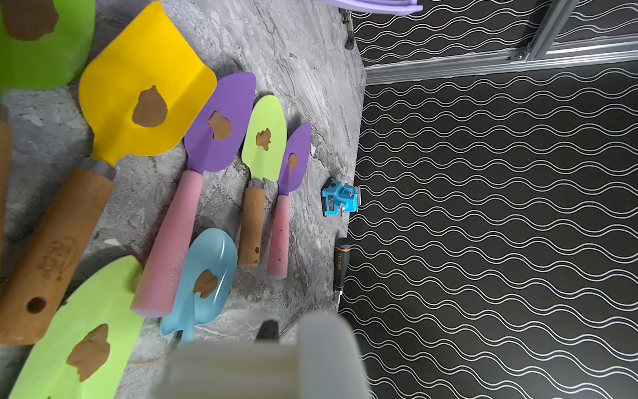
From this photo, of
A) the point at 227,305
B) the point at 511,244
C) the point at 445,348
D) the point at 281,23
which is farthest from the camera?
the point at 511,244

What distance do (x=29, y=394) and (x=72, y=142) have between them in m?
0.127

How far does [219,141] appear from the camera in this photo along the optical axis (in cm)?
24.2

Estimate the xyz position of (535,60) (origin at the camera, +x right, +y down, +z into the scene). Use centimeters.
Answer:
(51.2, -30.9, 63.6)

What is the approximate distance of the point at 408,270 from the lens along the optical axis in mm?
680

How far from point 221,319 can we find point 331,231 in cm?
34.2

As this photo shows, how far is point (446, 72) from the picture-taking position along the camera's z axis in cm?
71.5

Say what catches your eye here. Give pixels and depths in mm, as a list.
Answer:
- pale-blue trowel [208, 270]: 240 mm
- hand trowels [144, 83]: 166 mm

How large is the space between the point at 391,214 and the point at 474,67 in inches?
16.36

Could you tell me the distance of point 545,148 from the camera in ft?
2.007

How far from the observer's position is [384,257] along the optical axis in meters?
0.709

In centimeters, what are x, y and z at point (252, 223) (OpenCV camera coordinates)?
(-7.2, 2.3, 27.0)

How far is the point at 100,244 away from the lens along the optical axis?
15.8 cm

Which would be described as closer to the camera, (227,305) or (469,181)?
(227,305)

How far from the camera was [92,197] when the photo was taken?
0.133 m

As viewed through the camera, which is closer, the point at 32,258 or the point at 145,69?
the point at 32,258

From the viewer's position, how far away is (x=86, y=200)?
130mm

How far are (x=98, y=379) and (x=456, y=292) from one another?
667 mm
